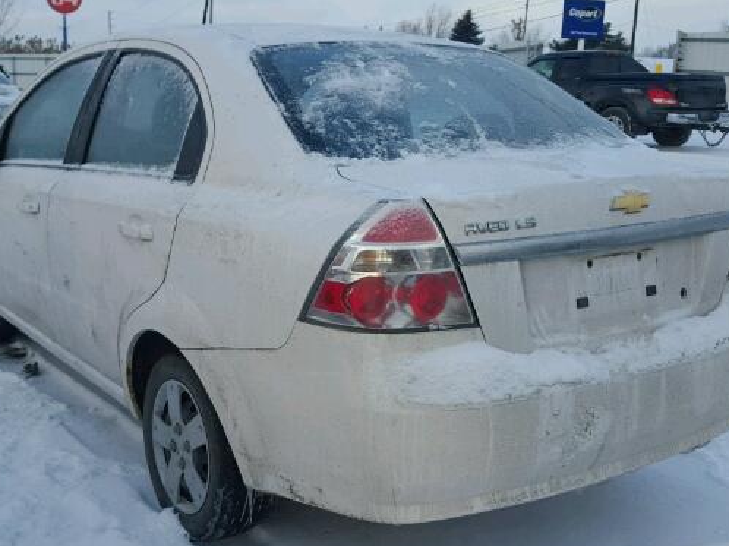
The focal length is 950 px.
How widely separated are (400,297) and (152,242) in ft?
3.52

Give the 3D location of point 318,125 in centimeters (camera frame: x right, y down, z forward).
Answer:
(-14, -45, 287)

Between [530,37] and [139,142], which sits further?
[530,37]

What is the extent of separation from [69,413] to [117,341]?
102cm

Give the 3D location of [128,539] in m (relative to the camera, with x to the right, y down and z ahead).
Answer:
(-0.77, 0.87, 3.07)

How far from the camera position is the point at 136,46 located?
3.65 meters

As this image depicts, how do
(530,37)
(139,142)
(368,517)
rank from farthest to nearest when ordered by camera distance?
(530,37) > (139,142) > (368,517)

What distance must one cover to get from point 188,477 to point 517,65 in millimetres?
2099

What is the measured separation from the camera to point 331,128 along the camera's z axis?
113 inches

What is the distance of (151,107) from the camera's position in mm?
3429

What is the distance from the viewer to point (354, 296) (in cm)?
240

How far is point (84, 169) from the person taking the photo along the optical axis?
3.75 m

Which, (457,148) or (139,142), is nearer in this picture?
(457,148)

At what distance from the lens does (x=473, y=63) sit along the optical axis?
11.9 ft

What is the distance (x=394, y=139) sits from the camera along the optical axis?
113 inches

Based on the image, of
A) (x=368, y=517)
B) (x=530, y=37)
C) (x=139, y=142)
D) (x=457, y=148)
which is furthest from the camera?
(x=530, y=37)

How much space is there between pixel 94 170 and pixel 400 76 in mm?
1286

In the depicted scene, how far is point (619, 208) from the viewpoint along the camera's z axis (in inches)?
107

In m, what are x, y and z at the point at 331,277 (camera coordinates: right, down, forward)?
(-0.08, 0.01, 2.42)

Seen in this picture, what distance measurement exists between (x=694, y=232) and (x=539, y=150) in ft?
1.77

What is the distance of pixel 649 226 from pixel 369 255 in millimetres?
897

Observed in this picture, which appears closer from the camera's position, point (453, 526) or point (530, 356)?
point (530, 356)

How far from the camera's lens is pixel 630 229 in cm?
272
